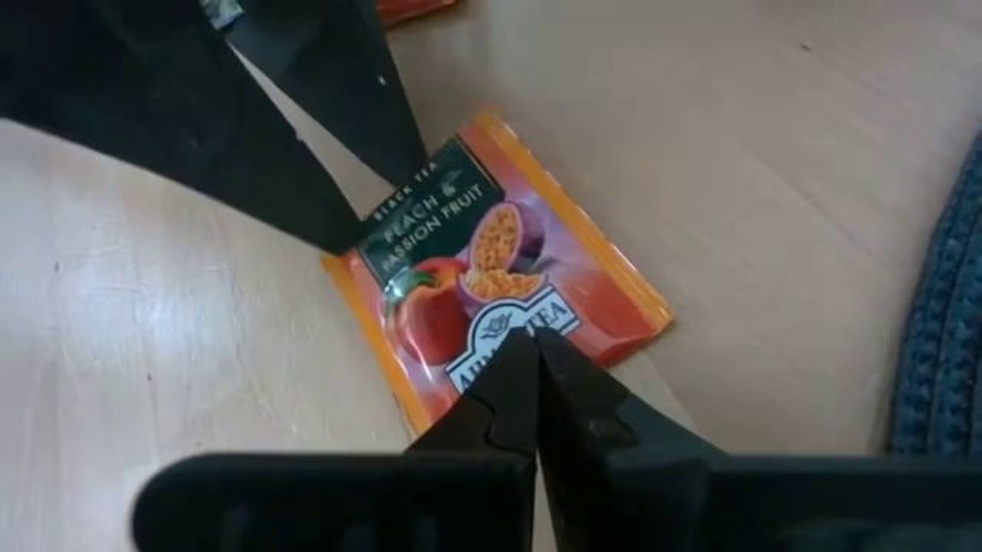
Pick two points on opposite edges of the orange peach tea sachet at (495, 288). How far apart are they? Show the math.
Real size ≈ 6.3 cm
Endpoints: (391, 383), (581, 212)
Size in pixels = √((581 − 391)² + (383 − 212)²) = 256 px
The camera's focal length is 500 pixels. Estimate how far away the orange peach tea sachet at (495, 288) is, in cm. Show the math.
Depth = focal length × real size ÷ size in pixels = 500 × 6.3 ÷ 256 = 12.3 cm
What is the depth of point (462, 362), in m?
0.117
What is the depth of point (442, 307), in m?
0.123
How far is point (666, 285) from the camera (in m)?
0.108
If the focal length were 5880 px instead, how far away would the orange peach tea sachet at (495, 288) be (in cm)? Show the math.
Depth = focal length × real size ÷ size in pixels = 5880 × 6.3 ÷ 256 = 144.7 cm
